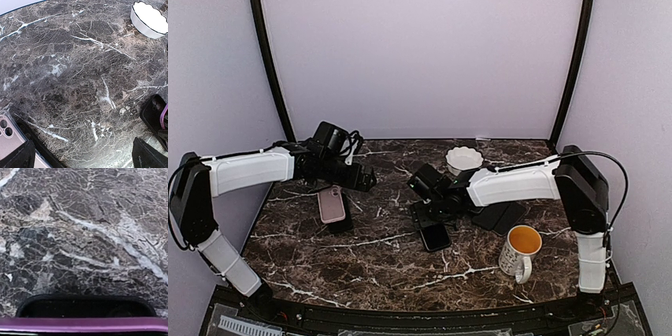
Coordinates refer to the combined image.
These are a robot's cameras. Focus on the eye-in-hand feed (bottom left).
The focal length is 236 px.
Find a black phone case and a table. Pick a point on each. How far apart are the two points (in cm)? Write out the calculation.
Black phone case: pixel (84, 304), depth ≈ 13.0 cm
Table: pixel (67, 205), depth ≈ 13.9 cm
Gap in the image plane ≈ 6.1 cm
Depth gap = 13.9 − 13.0 = 0.9 cm
Straight-line distance = √(gap in the image plane² + depth gap²) = √(6.1² + 0.9²) = 6.2 cm
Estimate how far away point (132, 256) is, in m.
0.133
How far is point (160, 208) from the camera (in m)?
0.135
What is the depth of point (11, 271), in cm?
13.6
